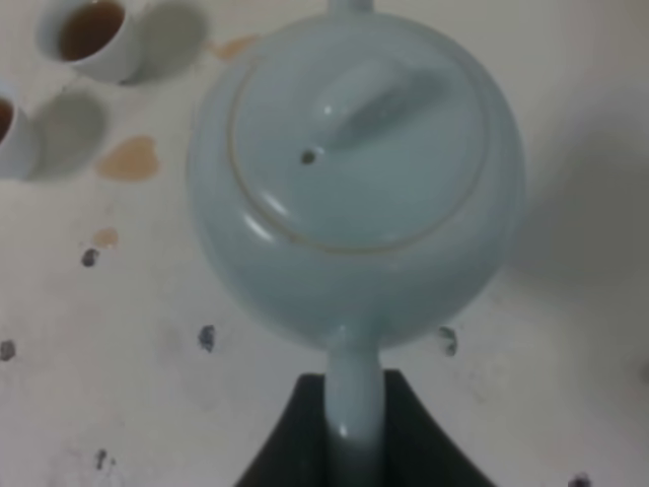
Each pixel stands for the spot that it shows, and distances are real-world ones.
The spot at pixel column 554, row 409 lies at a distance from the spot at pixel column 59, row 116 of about 29.8 cm.
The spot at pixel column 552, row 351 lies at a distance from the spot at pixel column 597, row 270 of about 3.9 cm.
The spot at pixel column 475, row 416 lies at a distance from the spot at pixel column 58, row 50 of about 26.8 cm.
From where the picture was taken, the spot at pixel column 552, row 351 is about 24.8 cm away.
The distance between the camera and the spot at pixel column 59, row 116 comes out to 35.4 cm.
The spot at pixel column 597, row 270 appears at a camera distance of 25.4 cm.
